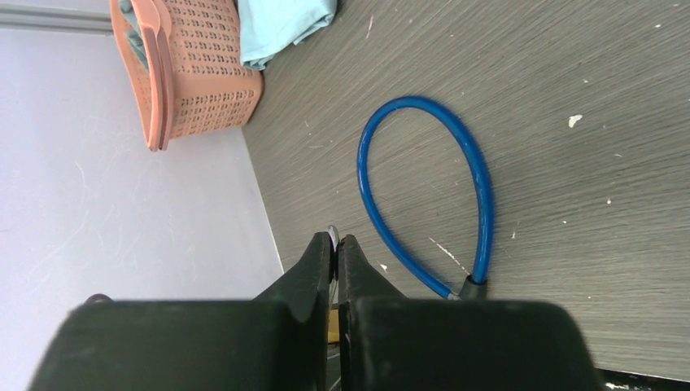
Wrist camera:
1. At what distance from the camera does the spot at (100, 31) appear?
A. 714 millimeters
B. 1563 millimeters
A
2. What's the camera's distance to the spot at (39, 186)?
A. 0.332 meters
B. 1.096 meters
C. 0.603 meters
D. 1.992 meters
C
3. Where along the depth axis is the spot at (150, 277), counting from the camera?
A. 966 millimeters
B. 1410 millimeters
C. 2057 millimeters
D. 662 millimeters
D
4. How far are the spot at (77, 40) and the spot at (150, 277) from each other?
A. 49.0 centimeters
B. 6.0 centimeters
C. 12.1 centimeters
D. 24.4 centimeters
A
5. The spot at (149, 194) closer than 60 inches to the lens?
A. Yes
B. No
A
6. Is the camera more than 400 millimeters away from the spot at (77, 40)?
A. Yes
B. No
A
